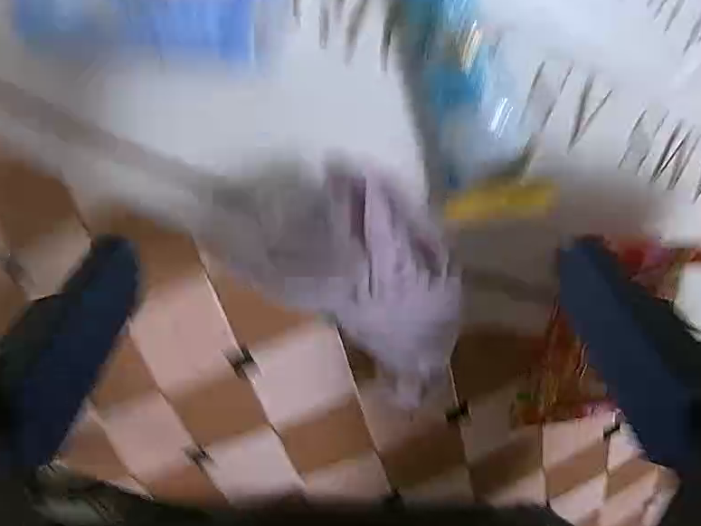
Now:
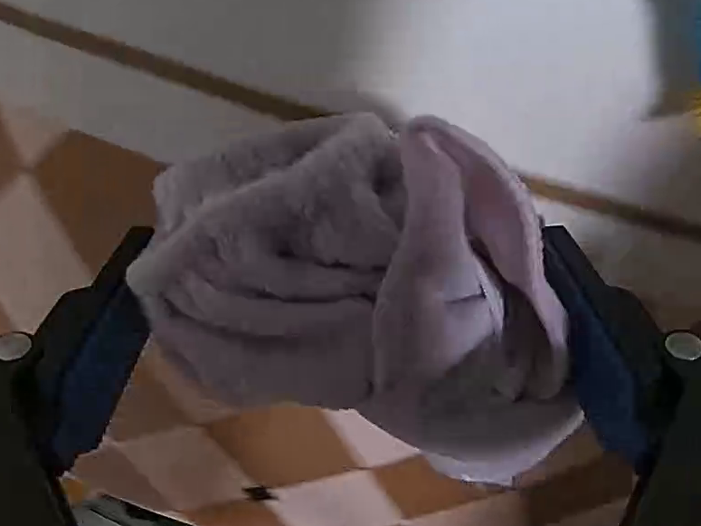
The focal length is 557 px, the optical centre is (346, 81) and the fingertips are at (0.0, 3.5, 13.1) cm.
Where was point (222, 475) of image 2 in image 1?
[173, 437]
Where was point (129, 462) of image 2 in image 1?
[104, 433]
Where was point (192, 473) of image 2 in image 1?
[151, 438]
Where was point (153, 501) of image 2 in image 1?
[118, 471]
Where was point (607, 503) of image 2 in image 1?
[444, 472]
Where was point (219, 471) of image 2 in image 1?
[171, 433]
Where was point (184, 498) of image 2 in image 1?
[142, 464]
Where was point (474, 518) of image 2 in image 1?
[350, 477]
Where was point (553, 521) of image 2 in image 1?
[407, 486]
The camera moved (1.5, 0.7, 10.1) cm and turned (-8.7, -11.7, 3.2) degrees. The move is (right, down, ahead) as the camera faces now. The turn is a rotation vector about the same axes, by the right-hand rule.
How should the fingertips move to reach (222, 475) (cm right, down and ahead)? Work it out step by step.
Same point in image 1: (173, 437)
Lens distortion: noticeable, but triangulation still works here
With the camera's turn undone = (173, 437) rotated by (8.7, 11.7, -3.2) degrees = (316, 322)
Disparity in y = 322 - 475 = -153 px
Pixels from centre = 322 - 81 = 241 px
Depth = (focal length * move down - pixels from centre * move ahead) / disparity = (557 * 0.7 - 241 * 10.1) / (-153) = (389.9 - 2434.1) / (-153) = -2044.2 / (-153) = 13.4 cm
Right of the camera: about -3.7 cm
Down from the camera: about 11.9 cm
From the fingertips = (right, down, depth) - fingertips = (-3.7, 11.9, 13.4) - (0.0, 3.5, 13.1) = (-3.7, 8.4, 0.3) cm
Between the fingers? no
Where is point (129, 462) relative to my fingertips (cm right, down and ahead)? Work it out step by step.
Same point in image 1: (104, 433)
Lens distortion: noticeable, but triangulation still works here
With the camera's turn undone = (104, 433) rotated by (8.7, 11.7, -3.2) degrees = (258, 316)
Disparity in y = 316 - 462 = -146 px
Pixels from centre = 316 - 81 = 235 px
Depth = (focal length * move down - pixels from centre * move ahead) / disparity = (557 * 0.7 - 235 * 10.1) / (-146) = (389.9 - 2373.5) / (-146) = -1983.6 / (-146) = 13.6 cm
Right of the camera: about -6.9 cm
Down from the camera: about 12.1 cm
From the fingertips = (right, down, depth) - fingertips = (-6.9, 12.1, 13.6) - (0.0, 3.5, 13.1) = (-6.9, 8.6, 0.5) cm
Between the fingers? no
